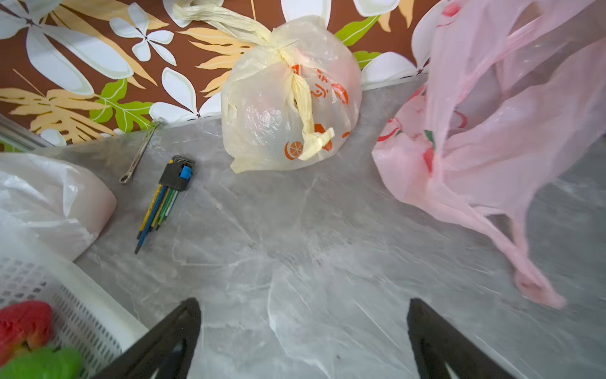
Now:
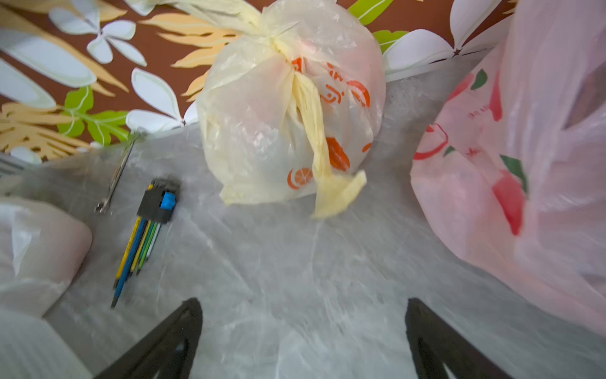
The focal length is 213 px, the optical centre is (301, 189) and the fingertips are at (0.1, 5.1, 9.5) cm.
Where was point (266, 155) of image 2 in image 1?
[271, 129]
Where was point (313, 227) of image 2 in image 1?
[303, 193]
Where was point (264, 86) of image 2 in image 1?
[272, 81]
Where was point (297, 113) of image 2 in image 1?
[294, 101]
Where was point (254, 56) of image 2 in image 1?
[266, 61]
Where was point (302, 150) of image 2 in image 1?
[296, 128]
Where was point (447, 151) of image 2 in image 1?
[397, 133]
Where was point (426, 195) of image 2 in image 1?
[381, 162]
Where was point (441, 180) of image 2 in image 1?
[391, 151]
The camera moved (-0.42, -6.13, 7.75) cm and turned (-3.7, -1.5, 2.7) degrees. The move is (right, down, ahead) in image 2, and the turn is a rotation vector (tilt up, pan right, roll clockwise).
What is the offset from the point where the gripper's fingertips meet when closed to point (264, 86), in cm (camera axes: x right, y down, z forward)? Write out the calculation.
In image 1: (272, 81)
Lens distortion: small, but non-square pixels can throw off triangulation
Depth by eye ≈ 19.8 cm
Right of the camera ≈ -3.4 cm
Down from the camera ≈ -8.9 cm
Offset = (right, down, depth) - fingertips = (-3.4, -8.9, 19.8) - (0.1, 5.1, 9.5) = (-3.5, -14.0, 10.3) cm
Between the fingers? no
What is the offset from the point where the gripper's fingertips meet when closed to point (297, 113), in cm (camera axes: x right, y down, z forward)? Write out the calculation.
In image 1: (294, 101)
Lens distortion: small, but non-square pixels can throw off triangulation
Depth by eye ≈ 20.5 cm
Right of the camera ≈ -0.3 cm
Down from the camera ≈ -6.8 cm
Offset = (right, down, depth) - fingertips = (-0.3, -6.8, 20.5) - (0.1, 5.1, 9.5) = (-0.4, -11.9, 11.0) cm
Between the fingers? no
